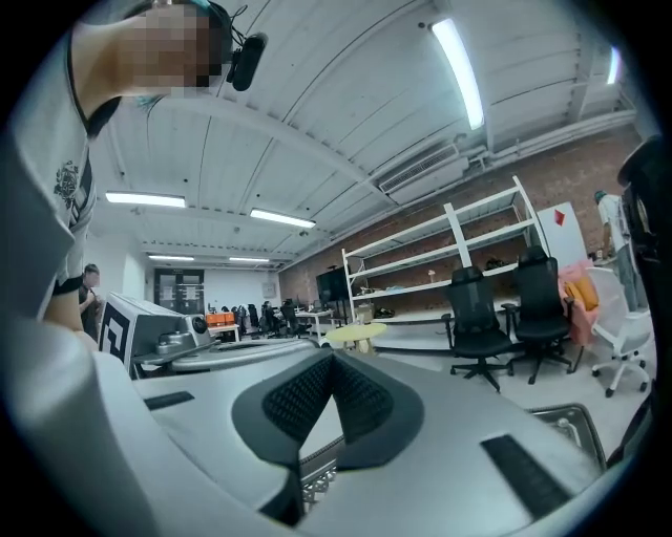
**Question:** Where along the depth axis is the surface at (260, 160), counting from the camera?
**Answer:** About 154.9 centimeters.

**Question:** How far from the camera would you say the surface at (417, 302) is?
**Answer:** About 227.7 centimeters.

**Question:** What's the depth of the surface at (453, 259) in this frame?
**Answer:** About 196.9 centimeters.

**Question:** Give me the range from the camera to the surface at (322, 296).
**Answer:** About 357.1 centimeters.

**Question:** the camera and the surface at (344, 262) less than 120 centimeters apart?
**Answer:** No.

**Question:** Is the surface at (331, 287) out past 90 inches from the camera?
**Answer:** Yes.

